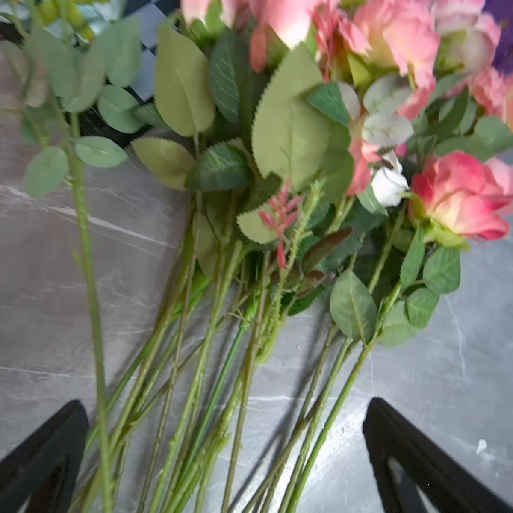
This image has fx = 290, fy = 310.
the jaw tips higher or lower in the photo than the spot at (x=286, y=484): higher
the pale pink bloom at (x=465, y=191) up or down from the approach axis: up
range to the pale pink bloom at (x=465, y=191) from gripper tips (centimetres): 24.2
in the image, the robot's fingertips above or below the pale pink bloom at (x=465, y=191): below
